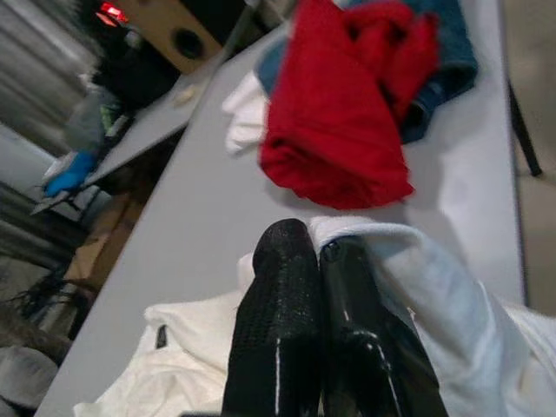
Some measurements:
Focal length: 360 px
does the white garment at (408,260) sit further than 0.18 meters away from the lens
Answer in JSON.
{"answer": false}
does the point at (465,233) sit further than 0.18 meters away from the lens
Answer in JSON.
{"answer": true}
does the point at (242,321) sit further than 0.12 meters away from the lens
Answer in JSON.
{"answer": false}
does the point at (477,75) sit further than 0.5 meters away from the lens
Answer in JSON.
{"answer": false}
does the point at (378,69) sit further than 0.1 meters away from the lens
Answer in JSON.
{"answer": true}
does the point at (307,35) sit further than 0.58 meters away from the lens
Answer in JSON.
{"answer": false}
